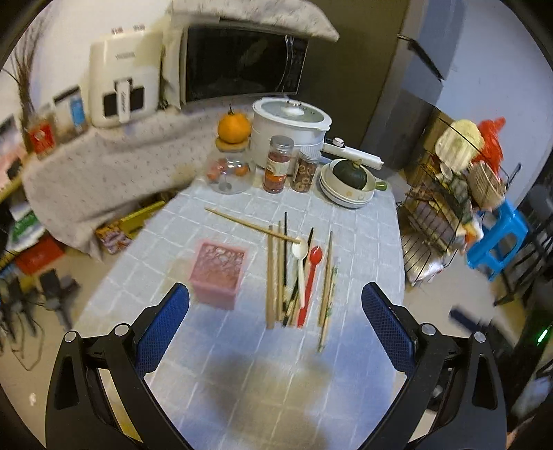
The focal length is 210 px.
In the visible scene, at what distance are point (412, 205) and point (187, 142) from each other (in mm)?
819

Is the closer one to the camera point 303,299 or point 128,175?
point 303,299

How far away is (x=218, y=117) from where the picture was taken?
63.1 centimetres

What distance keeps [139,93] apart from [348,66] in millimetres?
768

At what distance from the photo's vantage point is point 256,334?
1.069ft

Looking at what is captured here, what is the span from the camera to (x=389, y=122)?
2.182ft

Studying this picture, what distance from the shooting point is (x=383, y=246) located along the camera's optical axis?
1.668ft

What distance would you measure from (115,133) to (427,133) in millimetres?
1601

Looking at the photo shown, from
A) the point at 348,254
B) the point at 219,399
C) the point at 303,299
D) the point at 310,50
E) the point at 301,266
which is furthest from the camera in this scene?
the point at 310,50

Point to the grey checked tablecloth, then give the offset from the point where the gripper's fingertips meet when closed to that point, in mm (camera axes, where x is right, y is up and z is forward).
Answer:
(249, 374), offset (-43, -200, 148)

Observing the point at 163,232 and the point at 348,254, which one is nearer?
the point at 163,232

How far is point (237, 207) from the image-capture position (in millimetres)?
509

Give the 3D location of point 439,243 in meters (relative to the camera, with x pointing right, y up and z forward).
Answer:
(0.539, -0.055, 0.552)

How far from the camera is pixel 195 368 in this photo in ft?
0.874

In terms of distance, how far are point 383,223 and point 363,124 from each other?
438 millimetres

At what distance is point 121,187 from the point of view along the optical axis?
0.535m

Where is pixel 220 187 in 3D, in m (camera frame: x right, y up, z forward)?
(-0.148, 0.103, 0.545)

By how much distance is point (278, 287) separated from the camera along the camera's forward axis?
39.1cm

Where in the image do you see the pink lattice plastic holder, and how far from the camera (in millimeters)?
[219,268], 321 millimeters
